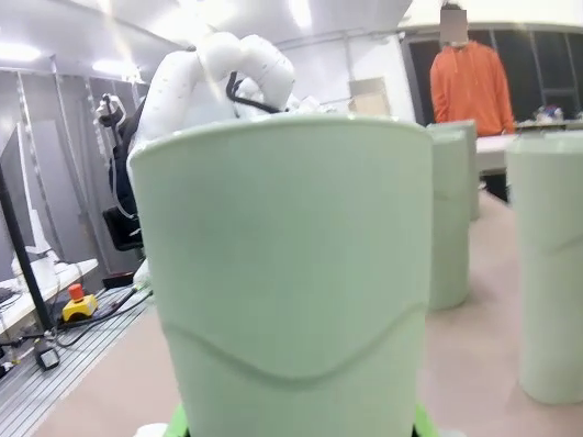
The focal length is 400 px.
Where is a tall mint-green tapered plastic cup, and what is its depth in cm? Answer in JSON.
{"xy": [287, 224], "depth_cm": 6.5}
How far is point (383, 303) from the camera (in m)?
0.07
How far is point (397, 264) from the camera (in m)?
0.07
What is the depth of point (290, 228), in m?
0.07
